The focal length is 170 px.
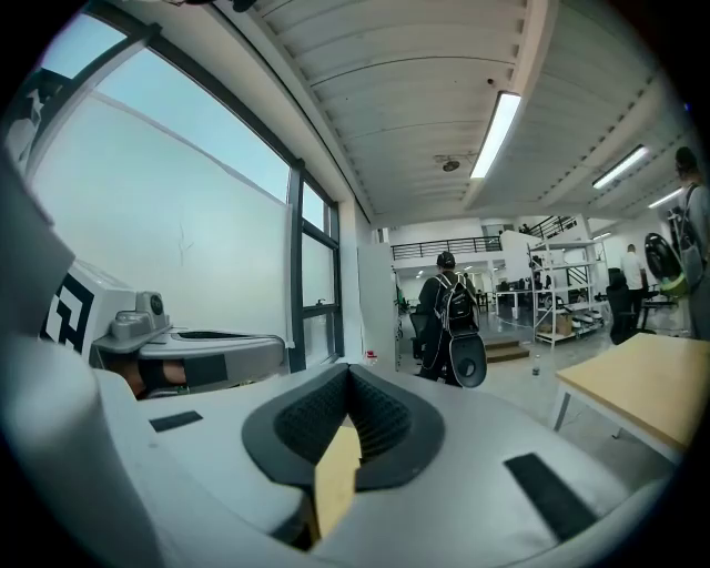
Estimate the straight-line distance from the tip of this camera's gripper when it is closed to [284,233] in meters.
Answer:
1.440

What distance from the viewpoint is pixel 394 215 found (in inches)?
124.58

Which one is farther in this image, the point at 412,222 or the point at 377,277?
the point at 412,222

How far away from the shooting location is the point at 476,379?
1.077m

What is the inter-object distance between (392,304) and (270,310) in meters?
1.365

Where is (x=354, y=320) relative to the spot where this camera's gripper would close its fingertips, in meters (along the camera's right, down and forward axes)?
(0.063, 0.389, 1.980)

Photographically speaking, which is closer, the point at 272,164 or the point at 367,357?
the point at 272,164

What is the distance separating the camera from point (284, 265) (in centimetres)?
133.1

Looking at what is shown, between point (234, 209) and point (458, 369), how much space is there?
2.021m

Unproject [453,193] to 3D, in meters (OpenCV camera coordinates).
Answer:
(1.811, -1.608, 2.456)

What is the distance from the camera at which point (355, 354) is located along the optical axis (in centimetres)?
203.8

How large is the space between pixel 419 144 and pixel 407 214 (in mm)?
1600

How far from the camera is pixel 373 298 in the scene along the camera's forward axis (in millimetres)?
2050

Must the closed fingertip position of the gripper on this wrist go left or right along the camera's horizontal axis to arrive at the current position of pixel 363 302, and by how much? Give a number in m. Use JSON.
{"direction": "right", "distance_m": 0.174}

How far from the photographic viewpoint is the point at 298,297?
134.3cm

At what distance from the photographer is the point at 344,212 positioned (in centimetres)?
227.3

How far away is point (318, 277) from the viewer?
182.0 cm

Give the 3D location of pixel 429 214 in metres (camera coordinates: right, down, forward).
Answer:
(1.544, -1.363, 2.921)

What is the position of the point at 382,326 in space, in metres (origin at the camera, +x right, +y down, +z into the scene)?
(0.390, 0.505, 1.977)

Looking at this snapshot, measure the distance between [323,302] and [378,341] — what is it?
0.821 meters

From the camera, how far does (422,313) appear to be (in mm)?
2344

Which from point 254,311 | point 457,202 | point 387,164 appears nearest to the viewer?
point 254,311

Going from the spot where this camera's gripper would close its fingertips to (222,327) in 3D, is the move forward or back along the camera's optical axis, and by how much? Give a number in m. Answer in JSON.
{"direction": "forward", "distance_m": 0.684}

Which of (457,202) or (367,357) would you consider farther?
(457,202)

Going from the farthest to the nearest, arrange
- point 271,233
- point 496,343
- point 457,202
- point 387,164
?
point 457,202 → point 496,343 → point 387,164 → point 271,233

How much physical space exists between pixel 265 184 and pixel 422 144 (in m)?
1.760

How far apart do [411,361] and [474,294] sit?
1.596 m
